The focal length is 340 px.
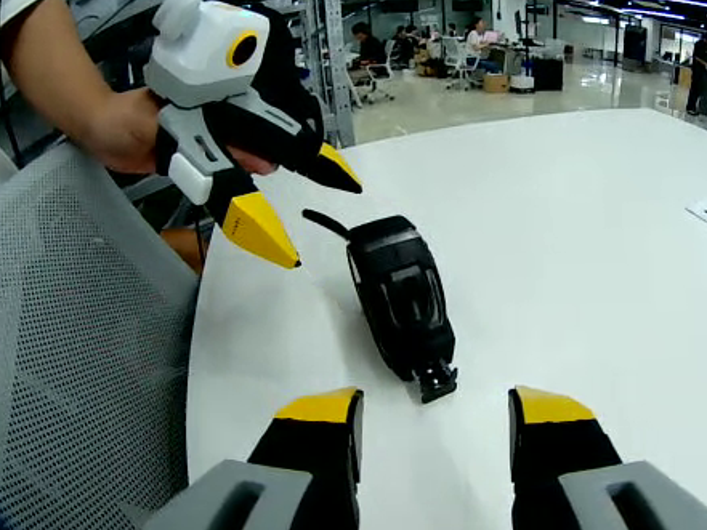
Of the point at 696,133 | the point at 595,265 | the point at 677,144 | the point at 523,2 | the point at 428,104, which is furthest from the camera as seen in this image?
the point at 523,2

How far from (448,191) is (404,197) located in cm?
5.5

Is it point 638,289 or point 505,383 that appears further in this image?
point 638,289

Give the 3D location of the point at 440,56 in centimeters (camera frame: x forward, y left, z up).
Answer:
(449.1, -123.4, 326.6)

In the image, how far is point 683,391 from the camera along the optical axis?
0.136 meters

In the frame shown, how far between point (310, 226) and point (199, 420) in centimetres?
25.0

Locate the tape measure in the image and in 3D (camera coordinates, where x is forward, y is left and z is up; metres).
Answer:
(399, 297), at (0.185, -0.025, -0.018)

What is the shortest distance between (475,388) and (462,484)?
0.216 ft

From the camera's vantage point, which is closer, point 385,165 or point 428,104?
point 385,165

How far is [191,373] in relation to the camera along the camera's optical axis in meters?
0.249

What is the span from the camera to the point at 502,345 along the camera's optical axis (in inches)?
8.58

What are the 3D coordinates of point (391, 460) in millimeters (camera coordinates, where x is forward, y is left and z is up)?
(173, -16, -114)

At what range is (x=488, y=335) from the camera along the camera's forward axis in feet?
0.747

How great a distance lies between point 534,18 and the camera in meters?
4.124

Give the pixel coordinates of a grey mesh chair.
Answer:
(44,321)

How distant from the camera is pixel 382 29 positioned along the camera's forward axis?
502.6cm

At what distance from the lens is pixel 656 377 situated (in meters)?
0.154

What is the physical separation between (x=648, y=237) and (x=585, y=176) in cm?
15.9

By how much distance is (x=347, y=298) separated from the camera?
29.0cm
